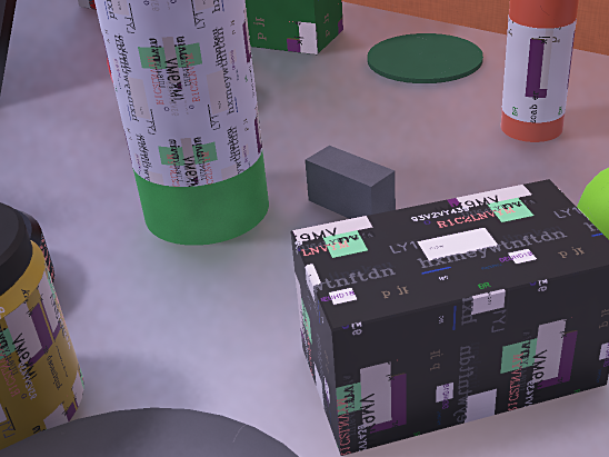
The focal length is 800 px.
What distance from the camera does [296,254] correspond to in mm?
346

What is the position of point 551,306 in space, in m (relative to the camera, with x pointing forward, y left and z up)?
(0.315, -0.100, -0.031)

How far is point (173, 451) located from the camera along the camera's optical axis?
0.329 m

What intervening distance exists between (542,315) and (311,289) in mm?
94

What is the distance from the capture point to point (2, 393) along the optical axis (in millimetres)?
322

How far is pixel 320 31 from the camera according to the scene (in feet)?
2.244

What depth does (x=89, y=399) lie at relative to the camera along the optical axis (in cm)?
37.4

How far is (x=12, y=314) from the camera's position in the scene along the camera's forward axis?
0.312 meters

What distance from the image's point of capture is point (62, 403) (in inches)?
13.74

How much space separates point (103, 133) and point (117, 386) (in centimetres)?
26.3

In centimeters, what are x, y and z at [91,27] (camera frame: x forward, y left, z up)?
(77.7, 20.2, 19.2)

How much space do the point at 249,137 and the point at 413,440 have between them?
0.197 m

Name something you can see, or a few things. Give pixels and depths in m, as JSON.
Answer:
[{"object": "coaster", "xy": [425, 58], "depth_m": 0.657}, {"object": "block", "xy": [349, 184], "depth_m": 0.463}, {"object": "box", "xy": [455, 310], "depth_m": 0.303}]

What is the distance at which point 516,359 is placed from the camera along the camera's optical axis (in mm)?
327

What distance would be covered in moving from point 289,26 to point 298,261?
15.26 inches
